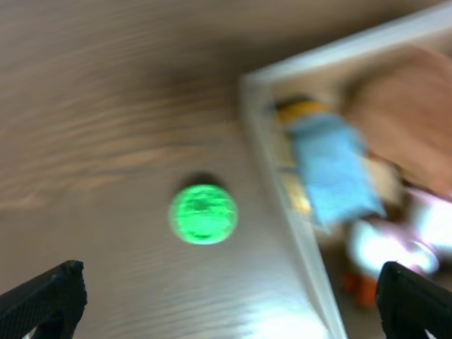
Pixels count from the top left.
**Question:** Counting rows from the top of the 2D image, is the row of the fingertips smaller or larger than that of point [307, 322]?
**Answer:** smaller

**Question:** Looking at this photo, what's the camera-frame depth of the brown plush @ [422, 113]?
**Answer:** around 21.5 centimeters

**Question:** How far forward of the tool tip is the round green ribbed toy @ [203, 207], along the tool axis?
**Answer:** around 15.6 centimeters

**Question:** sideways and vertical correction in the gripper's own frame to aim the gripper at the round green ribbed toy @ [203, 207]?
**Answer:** left: 2.0 centimeters / down: 7.5 centimeters

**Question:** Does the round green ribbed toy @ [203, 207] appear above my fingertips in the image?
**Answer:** yes

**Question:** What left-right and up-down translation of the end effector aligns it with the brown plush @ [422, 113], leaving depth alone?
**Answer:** right: 13.9 centimeters / up: 1.4 centimeters

